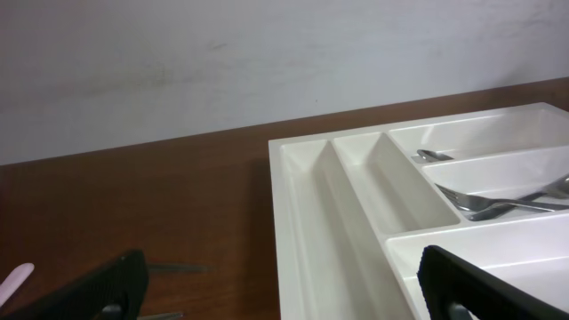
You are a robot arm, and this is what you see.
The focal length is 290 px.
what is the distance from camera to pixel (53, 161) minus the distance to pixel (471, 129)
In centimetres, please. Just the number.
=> 14.1
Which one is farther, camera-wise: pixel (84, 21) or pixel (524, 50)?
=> pixel (524, 50)
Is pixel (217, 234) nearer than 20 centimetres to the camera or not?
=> no
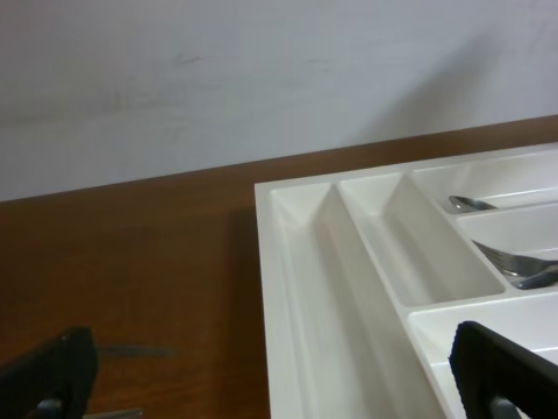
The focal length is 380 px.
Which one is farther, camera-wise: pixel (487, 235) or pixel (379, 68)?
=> pixel (379, 68)
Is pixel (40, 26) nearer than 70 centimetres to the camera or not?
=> yes
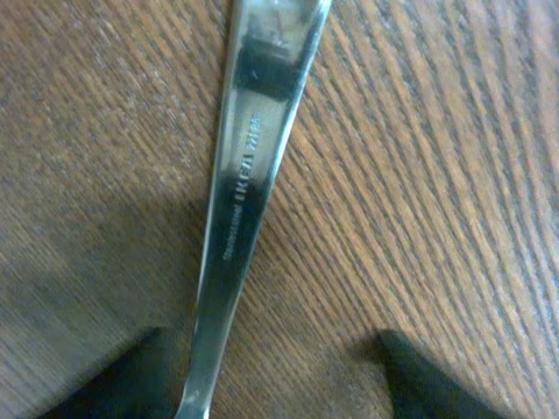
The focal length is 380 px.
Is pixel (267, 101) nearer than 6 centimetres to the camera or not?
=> no
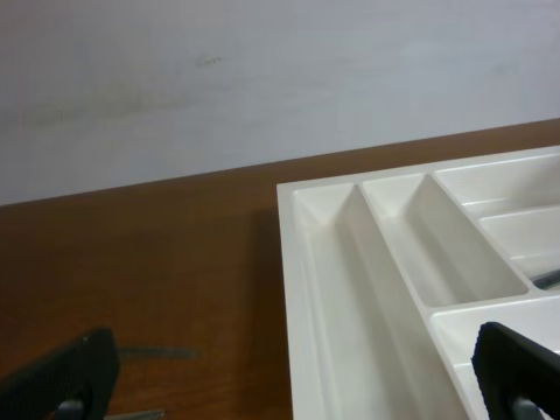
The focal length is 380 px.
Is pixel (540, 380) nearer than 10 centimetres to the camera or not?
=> yes
